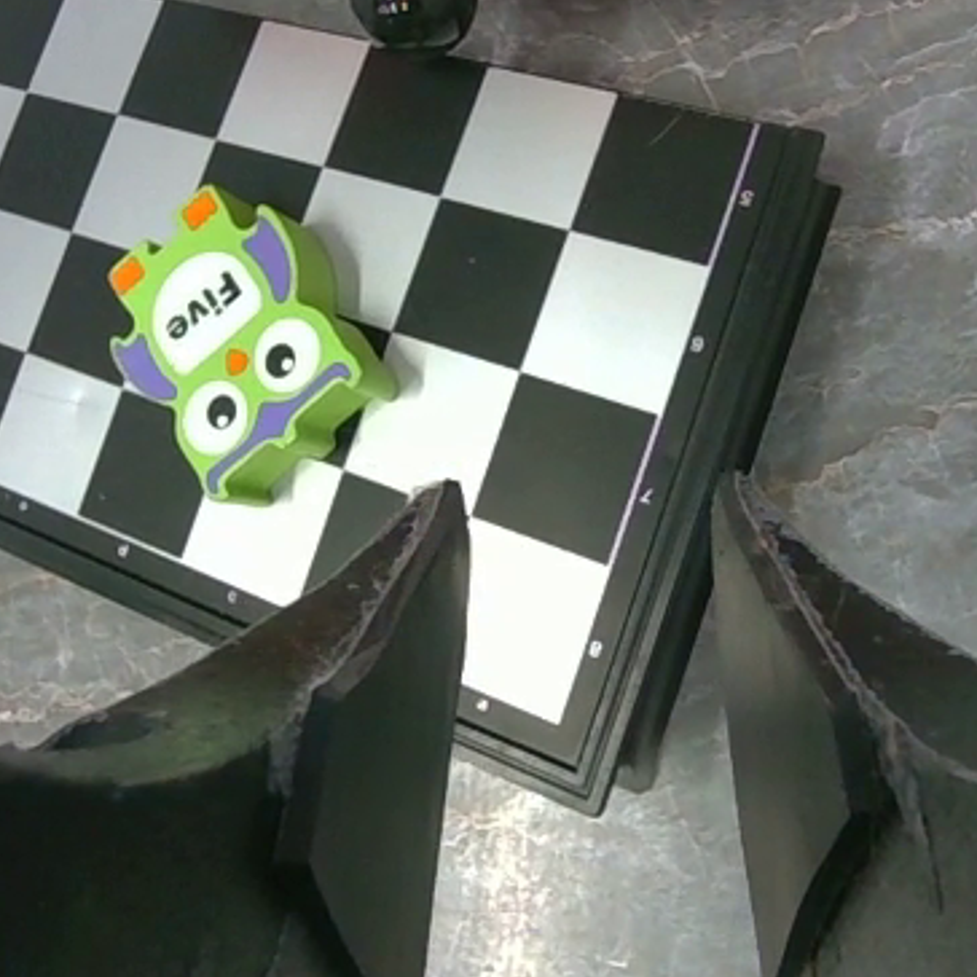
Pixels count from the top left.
If a label said the green owl toy is longer than the chequered board at [524, 202], would the label be inaccurate?
Yes.
Splitting the image down the middle, would the right piece hold more or less of the green owl toy than the left piece?
Less.
Suppose the right arm holds the green owl toy and the left arm holds the chequered board at [524, 202], each across its width. Which arm has its fingers farther apart, left arm or right arm?
Left arm.
